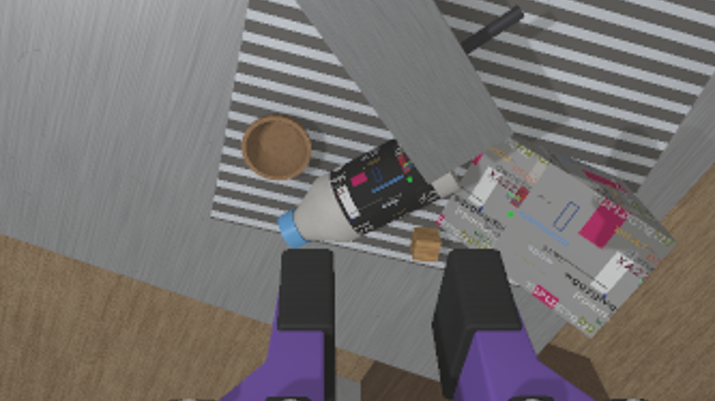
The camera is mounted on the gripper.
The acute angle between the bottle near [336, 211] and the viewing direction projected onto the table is 64 deg.
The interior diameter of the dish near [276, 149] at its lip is 4.6 centimetres.
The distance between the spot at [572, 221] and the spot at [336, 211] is 17.3 centimetres.
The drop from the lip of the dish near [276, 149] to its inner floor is 1.8 centimetres.
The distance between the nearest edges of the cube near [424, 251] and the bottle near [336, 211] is 3.6 centimetres.
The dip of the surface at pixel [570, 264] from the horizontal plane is 38 deg.
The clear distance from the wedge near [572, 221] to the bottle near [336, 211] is 2.0 centimetres.
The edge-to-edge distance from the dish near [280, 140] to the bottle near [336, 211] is 1.2 centimetres.
